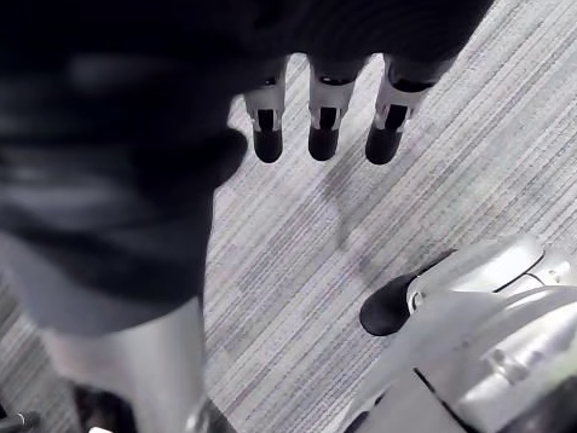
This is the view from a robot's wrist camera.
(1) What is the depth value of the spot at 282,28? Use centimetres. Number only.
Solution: 6.1
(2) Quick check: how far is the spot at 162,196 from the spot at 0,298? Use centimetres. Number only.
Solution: 91.2
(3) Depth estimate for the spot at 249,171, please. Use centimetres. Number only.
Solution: 64.5
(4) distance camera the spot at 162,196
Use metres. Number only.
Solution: 0.058
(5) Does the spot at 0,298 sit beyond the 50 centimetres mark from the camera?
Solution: yes
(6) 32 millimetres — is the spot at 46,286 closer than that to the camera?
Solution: no
